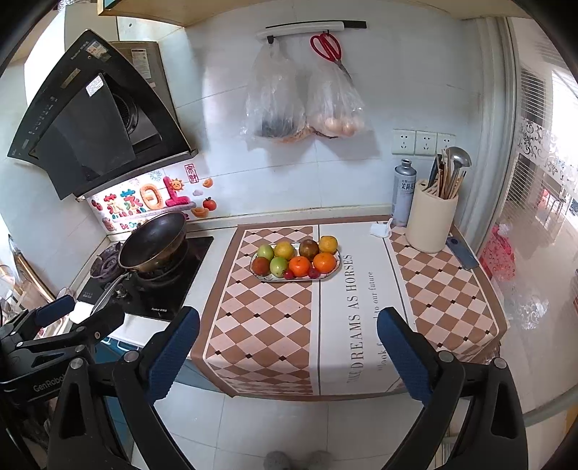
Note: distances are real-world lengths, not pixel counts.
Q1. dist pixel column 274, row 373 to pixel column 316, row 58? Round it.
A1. 85 centimetres

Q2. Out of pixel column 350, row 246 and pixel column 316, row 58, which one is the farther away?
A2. pixel column 350, row 246

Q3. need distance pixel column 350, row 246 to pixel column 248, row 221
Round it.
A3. 43 centimetres

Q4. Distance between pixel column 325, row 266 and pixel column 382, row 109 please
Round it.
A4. 54 centimetres

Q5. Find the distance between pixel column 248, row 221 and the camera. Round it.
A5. 91 centimetres

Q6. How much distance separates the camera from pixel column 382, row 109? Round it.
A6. 57 centimetres

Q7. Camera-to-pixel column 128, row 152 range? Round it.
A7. 49 centimetres

